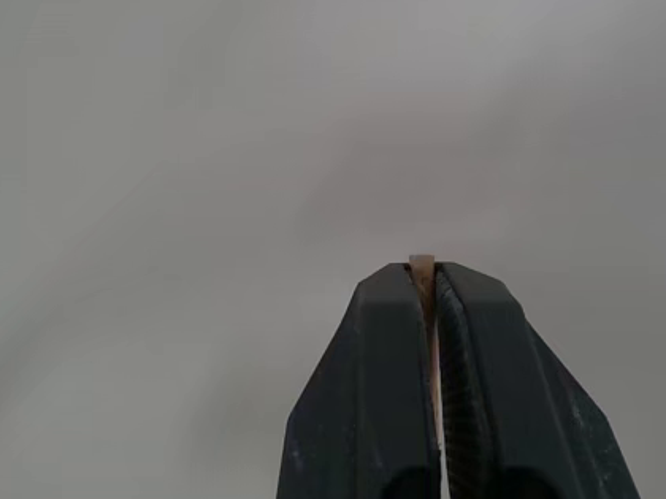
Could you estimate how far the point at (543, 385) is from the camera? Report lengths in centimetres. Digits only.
6.6
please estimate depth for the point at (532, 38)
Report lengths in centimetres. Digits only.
12.4
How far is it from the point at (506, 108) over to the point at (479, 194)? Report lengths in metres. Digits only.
0.018
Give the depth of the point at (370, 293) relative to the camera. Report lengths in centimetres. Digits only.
8.0
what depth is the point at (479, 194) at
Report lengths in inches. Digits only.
4.7
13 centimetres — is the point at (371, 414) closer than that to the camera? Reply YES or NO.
YES.
